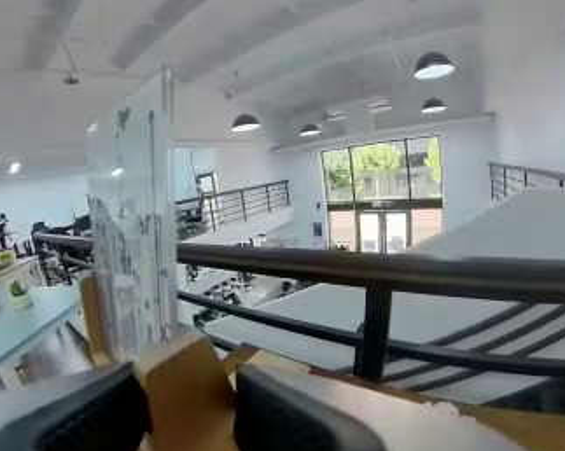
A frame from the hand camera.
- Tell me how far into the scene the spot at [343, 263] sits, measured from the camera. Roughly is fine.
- around 0.6 meters
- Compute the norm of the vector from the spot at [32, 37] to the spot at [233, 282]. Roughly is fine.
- around 6.7 meters
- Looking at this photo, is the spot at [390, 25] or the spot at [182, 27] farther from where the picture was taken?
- the spot at [390, 25]
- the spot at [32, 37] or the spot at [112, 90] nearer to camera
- the spot at [32, 37]
